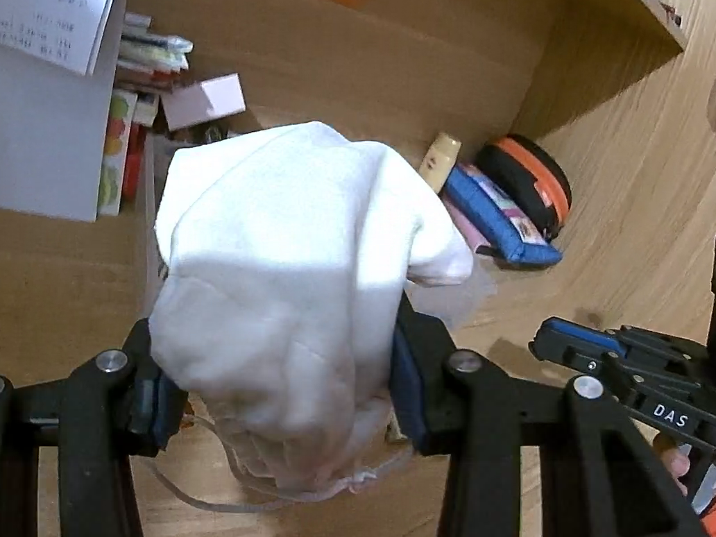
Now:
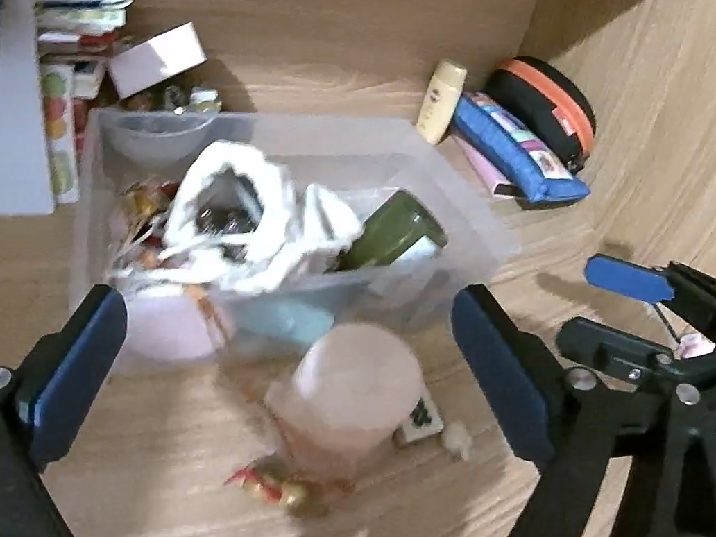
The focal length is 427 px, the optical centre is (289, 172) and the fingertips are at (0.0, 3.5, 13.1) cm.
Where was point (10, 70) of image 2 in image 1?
[88, 87]
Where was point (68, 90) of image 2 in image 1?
[129, 115]
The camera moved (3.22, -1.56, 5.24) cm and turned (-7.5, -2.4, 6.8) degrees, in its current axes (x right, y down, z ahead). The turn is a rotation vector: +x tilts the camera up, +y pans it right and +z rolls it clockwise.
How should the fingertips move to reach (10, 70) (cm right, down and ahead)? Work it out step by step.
Same point in image 1: (88, 87)
Lens distortion: too large to triangulate
Estimated depth: about 21.6 cm
Right of the camera: about -17.2 cm
Down from the camera: about -6.3 cm
From the fingertips = (right, down, depth) - fingertips = (-17.2, -6.3, 21.6) - (0.0, 3.5, 13.1) = (-17.2, -9.8, 8.5) cm
Would the fingertips close on that exact spot? no
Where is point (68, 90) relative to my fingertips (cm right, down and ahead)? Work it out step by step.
Same point in image 1: (129, 115)
Lens distortion: too large to triangulate
Estimated depth: about 25.7 cm
Right of the camera: about -14.9 cm
Down from the camera: about -5.5 cm
From the fingertips = (right, down, depth) - fingertips = (-14.9, -5.5, 25.7) - (0.0, 3.5, 13.1) = (-14.9, -9.0, 12.6) cm
Would the fingertips close on that exact spot? no
